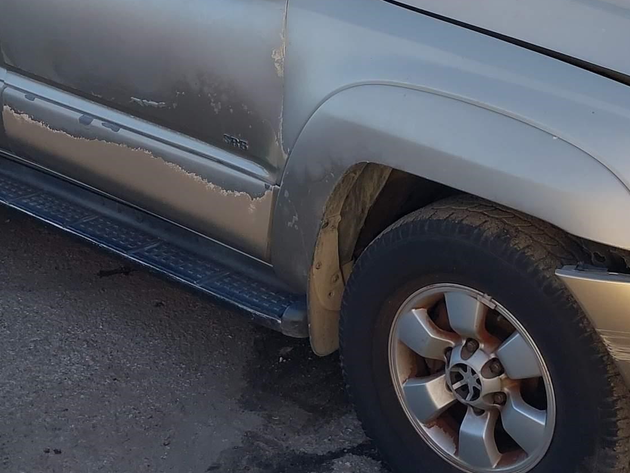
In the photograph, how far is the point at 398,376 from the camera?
8.86 feet

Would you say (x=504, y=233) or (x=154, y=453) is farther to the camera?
(x=154, y=453)

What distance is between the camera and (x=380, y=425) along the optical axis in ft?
9.16

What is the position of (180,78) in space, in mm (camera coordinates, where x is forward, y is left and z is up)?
(2953, 355, 419)

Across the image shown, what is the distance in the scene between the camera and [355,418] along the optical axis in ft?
10.5

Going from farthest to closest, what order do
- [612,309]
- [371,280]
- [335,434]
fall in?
[335,434] > [371,280] > [612,309]

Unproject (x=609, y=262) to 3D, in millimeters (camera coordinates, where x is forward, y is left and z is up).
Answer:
(2277, -607, -54)

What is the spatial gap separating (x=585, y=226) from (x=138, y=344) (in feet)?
5.98

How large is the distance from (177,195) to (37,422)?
747 mm

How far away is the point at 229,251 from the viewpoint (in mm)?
3106

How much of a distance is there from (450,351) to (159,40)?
113 centimetres

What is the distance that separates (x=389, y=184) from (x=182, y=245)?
72 centimetres

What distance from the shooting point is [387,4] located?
2.59m

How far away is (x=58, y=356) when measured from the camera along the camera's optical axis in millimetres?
3559

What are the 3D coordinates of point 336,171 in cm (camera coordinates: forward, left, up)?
(263, -5, 15)

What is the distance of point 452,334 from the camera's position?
8.52 feet

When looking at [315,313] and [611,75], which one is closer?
[611,75]

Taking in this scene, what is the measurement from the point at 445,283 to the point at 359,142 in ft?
1.23

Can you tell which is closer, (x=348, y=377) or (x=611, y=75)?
(x=611, y=75)

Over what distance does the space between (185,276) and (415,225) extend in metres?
0.78

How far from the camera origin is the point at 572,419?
7.77 ft

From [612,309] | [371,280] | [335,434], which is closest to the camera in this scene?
[612,309]

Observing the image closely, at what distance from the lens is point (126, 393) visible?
3350 mm
